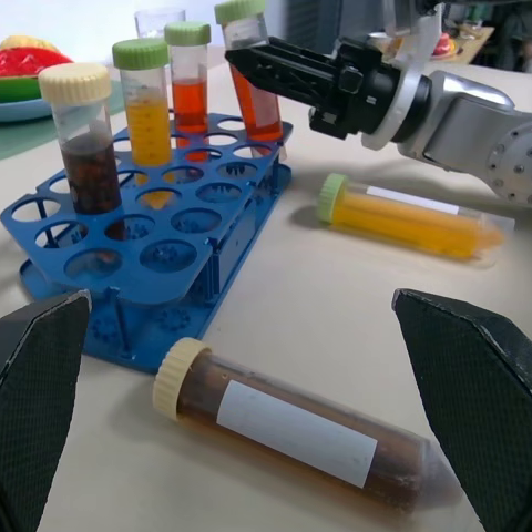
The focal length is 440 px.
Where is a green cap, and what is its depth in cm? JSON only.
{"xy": [137, 54], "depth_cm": 26.0}
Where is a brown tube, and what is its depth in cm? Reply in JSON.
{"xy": [391, 466], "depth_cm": 14.9}
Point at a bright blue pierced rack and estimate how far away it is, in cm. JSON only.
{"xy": [156, 276], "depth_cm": 20.6}
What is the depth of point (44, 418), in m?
0.076
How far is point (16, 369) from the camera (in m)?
0.067
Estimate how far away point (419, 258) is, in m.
0.278
